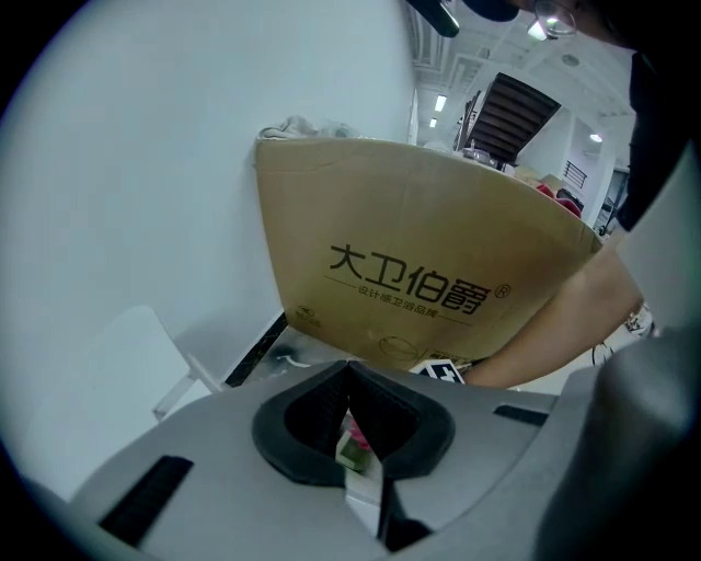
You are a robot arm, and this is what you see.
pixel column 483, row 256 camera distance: 226 mm
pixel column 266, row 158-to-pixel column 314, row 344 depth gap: 327 mm
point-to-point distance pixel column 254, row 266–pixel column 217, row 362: 297 mm
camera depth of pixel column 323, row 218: 310 mm
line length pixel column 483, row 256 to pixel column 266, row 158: 455 mm
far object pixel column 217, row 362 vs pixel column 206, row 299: pixel column 217, row 362
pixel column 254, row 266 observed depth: 423 mm
